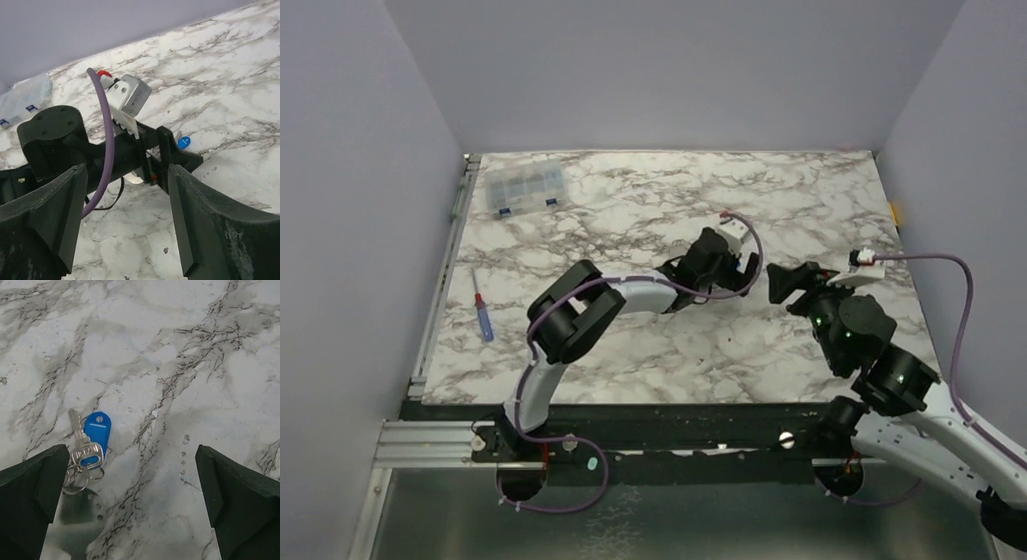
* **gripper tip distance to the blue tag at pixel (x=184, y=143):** 0.308 m
